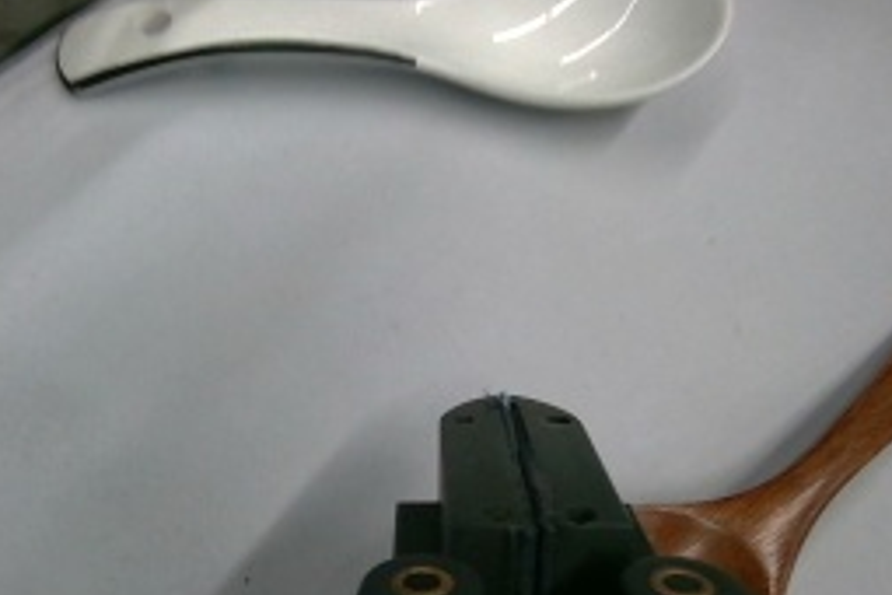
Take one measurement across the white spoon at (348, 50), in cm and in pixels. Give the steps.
Real size ~ 13.0 cm
Edges: (61, 50), (715, 50)
Size in pixels = 715 - 61 = 654 px
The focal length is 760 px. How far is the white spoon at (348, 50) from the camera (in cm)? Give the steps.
Depth = focal length * real size / size in pixels = 760 * 13.0 / 654 = 15.1 cm
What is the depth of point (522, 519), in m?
0.079
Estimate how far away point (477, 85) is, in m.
0.153
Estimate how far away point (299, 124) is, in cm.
15.4
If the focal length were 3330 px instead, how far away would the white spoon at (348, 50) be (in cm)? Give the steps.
Depth = focal length * real size / size in pixels = 3330 * 13.0 / 654 = 66.2 cm
